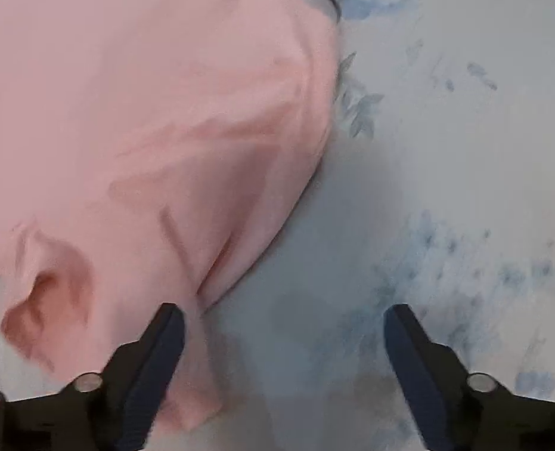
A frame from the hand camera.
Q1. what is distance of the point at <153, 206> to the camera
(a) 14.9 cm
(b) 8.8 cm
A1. (a)

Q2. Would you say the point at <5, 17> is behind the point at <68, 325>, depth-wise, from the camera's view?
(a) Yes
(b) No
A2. (a)

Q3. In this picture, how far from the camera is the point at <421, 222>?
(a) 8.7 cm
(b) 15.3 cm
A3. (b)

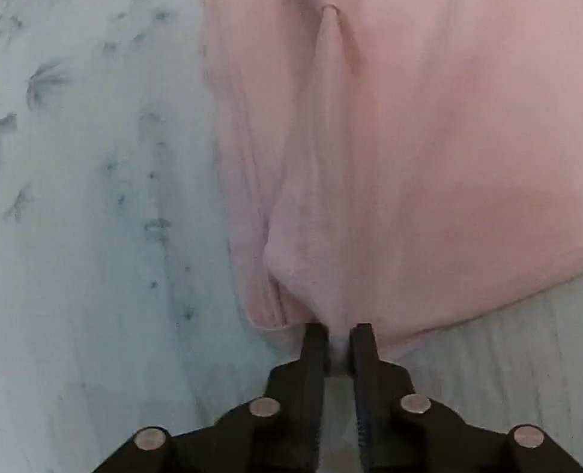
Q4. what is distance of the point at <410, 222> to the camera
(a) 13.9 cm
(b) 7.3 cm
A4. (a)

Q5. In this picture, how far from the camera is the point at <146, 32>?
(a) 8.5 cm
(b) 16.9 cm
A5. (b)

